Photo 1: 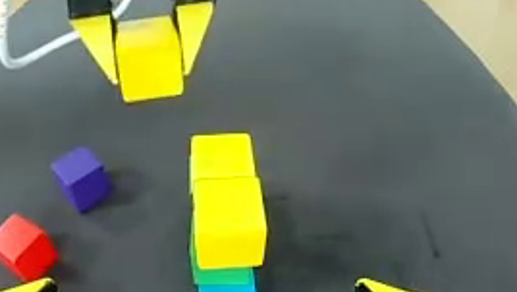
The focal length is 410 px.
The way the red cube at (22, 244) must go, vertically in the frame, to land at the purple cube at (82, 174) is up.
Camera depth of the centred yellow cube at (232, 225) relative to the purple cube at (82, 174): closer.
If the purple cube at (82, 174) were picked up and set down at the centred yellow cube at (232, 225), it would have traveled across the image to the right.
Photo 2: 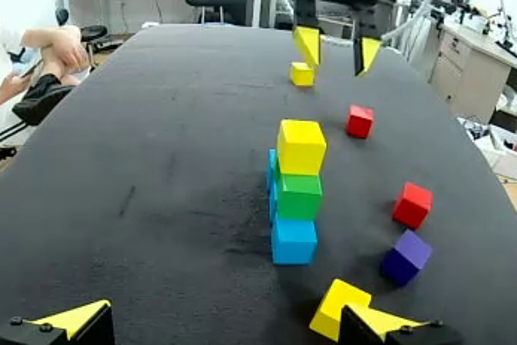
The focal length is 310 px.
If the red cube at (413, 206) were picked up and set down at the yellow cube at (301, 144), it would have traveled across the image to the left.
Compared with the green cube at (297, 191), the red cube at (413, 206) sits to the right in the photo.
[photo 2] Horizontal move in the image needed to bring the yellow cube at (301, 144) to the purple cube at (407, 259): right.
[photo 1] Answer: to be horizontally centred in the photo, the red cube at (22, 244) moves right.
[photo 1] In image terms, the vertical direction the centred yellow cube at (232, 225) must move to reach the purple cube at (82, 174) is up.
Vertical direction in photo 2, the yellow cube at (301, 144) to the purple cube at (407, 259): down.
